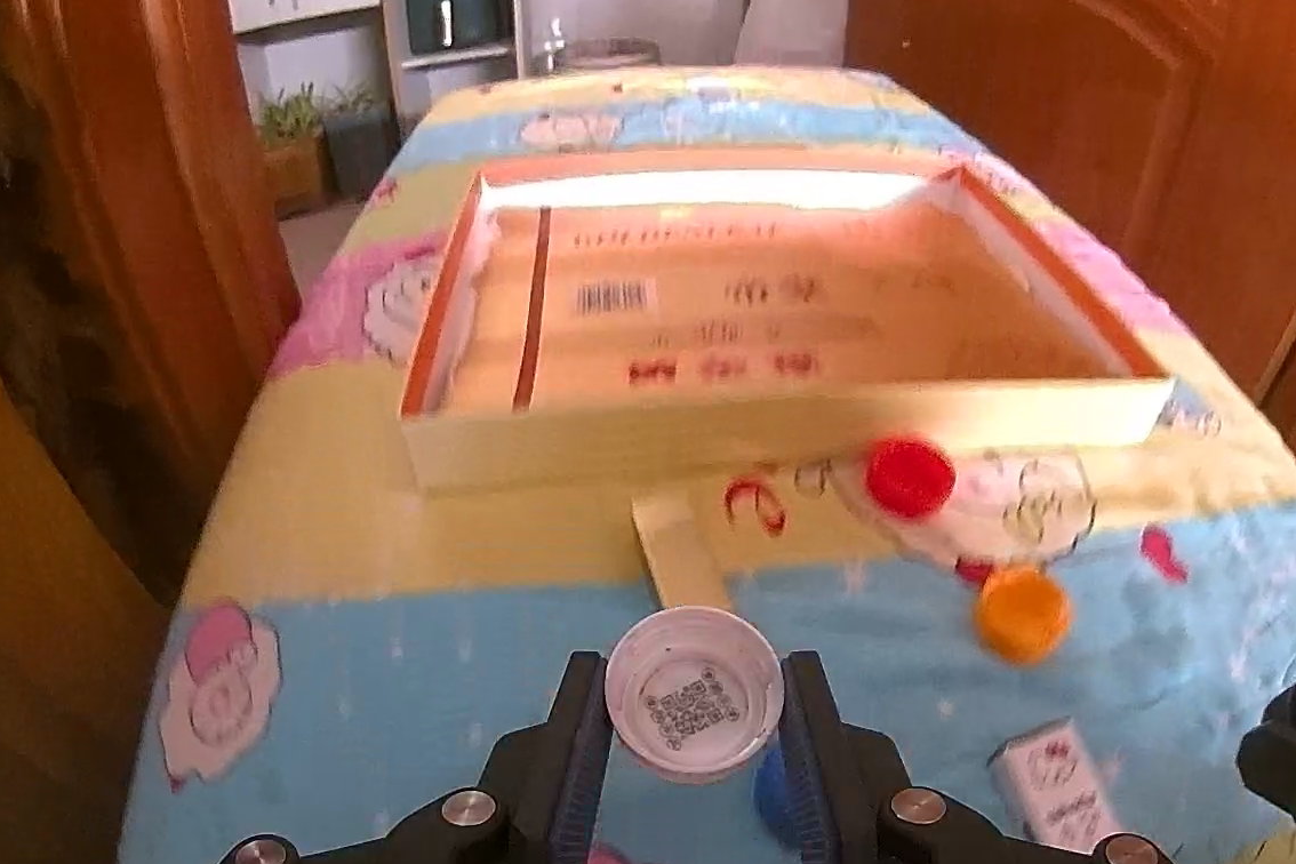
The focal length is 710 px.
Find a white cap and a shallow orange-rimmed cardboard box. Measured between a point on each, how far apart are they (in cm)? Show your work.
White cap: pixel (693, 694), depth: about 11.7 cm
Shallow orange-rimmed cardboard box: pixel (770, 303), depth: about 31.4 cm
Gap across the image: about 12.5 cm
Depth gap = 31.4 - 11.7 = 19.7 cm
Distance = sqrt(gap across the image^2 + depth gap^2) = sqrt(12.5^2 + 19.7^2) = 23.3 cm
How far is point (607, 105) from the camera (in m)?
0.554
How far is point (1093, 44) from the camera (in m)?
0.584
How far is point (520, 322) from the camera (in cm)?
30.0
